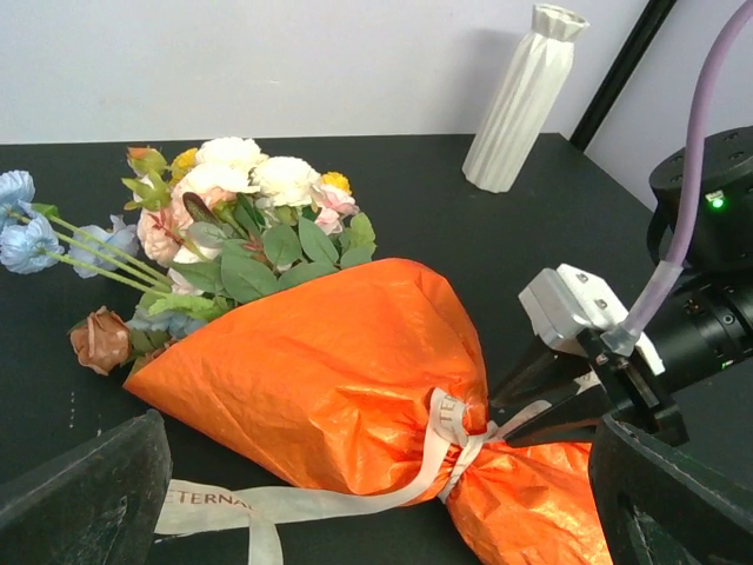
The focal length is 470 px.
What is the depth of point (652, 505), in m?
0.075
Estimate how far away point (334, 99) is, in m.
0.661
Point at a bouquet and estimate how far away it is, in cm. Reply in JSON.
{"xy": [357, 399], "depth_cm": 31.4}
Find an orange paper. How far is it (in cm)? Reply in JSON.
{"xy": [312, 379], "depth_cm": 31.0}
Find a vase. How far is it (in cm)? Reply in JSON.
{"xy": [534, 79], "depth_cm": 57.6}
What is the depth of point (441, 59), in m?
0.687
